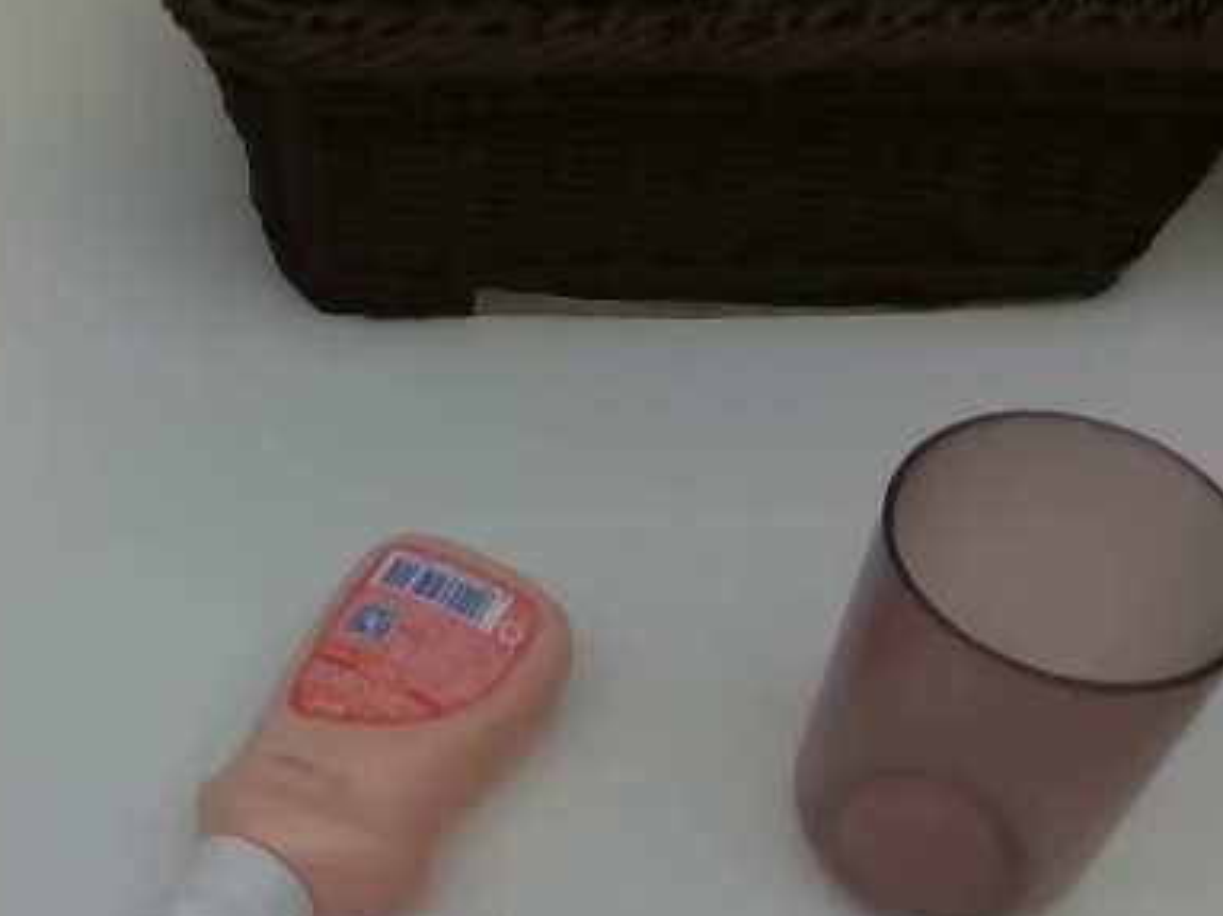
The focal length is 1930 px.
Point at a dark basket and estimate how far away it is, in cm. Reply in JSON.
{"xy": [729, 129], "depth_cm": 47.2}
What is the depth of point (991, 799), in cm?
37.9
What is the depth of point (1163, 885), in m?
0.436
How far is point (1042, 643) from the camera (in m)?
0.406
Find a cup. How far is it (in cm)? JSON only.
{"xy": [1017, 671], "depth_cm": 34.6}
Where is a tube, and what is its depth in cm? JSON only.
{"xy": [378, 742], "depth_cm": 41.4}
